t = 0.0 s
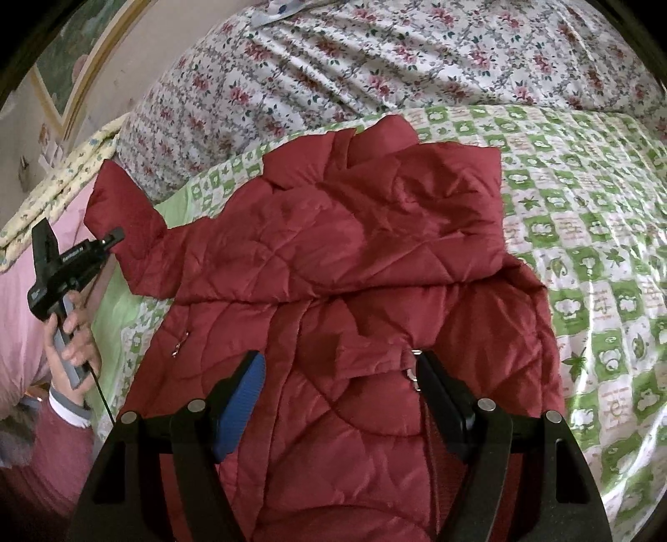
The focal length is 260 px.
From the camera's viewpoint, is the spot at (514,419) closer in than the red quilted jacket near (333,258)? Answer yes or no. yes
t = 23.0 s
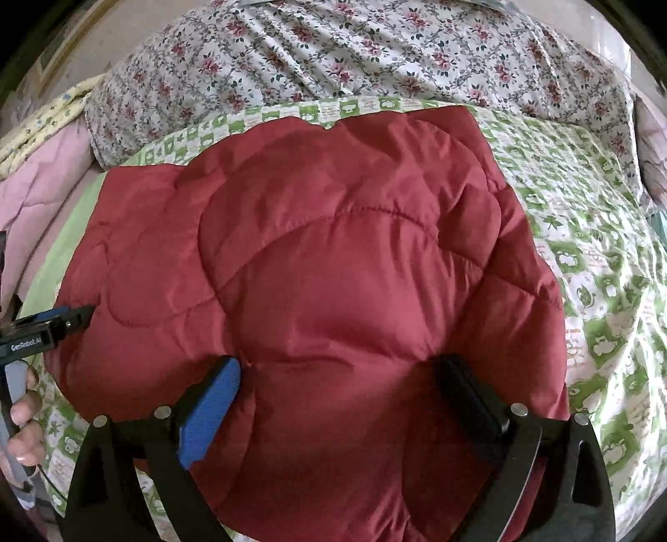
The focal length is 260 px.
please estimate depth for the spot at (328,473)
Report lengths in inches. The depth is 3.1 inches.
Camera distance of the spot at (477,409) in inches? Looks like 2.7 inches.
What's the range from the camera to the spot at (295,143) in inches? 5.9 inches.
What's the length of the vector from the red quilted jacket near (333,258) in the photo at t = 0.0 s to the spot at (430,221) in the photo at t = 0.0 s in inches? It comes to 3.9 inches.
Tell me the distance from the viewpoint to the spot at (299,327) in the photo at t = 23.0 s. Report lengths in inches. 4.1 inches, roughly.
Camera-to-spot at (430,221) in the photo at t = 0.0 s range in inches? About 9.1 inches.
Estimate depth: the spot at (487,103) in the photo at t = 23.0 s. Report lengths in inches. Looks like 14.7 inches.
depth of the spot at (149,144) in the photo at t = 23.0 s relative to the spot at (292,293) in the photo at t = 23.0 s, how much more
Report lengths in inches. The spot at (149,144) in the photo at t = 23.0 s is farther by 14.6 inches.
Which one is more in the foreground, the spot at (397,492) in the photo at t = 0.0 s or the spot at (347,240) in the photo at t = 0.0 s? The spot at (397,492) in the photo at t = 0.0 s is in front.
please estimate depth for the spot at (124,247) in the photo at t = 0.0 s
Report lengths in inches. Roughly 11.3 inches.
